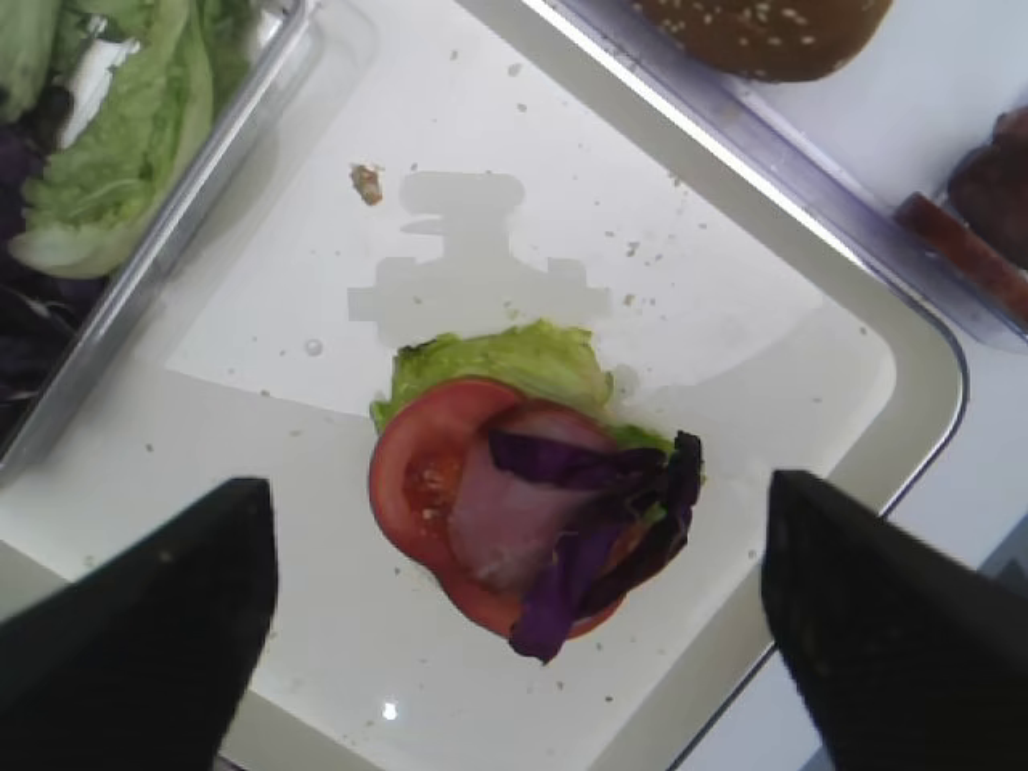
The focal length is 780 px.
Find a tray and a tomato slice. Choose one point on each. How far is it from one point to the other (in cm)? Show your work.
Tray: at (744, 336), depth ≈ 26.7 cm
Tomato slice: at (423, 448), depth ≈ 23.9 cm
Difference in the image plane ≈ 11.1 cm
Depth difference = 26.7 - 23.9 = 2.8 cm
Distance = √(difference in the image plane² + depth difference²) = √(11.1² + 2.8²) = 11.4 cm
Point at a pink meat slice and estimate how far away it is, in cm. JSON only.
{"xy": [508, 521], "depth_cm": 23.3}
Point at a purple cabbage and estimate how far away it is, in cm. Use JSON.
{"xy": [572, 590], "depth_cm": 22.8}
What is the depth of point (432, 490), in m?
0.242
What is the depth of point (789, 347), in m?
0.268
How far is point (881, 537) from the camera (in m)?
0.095
